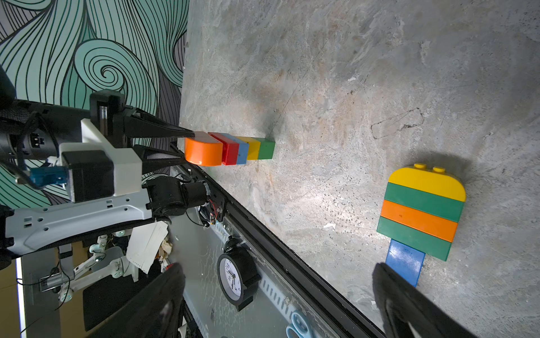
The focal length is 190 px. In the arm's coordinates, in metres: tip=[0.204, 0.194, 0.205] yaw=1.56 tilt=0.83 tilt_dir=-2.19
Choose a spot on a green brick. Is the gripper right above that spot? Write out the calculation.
Green brick: pixel (436, 247)
Spot straight below the gripper: (380, 206)
Error right in the image ≈ 0.057 m
Error up in the image ≈ -0.024 m
Image right, in the arm's axes = (cos(yaw), sin(yaw)) = (cos(1.56), sin(1.56)) = (0.011, 1.000)
Image up, in the arm's axes = (-sin(yaw), cos(yaw)) = (-1.000, 0.011)
Move = error right × image right + error up × image up = 0.057 × (0.011, 1.000) + (-0.024) × (-1.000, 0.011) = (0.025, 0.057) m
Goal = tip + move = (0.204, 0.194) + (0.025, 0.057) = (0.229, 0.251) m
Distance to move = √(0.025² + 0.057²) = 0.062 m
Lined up (within 0.02 m)? 0.062 ≥ 0.02, so no
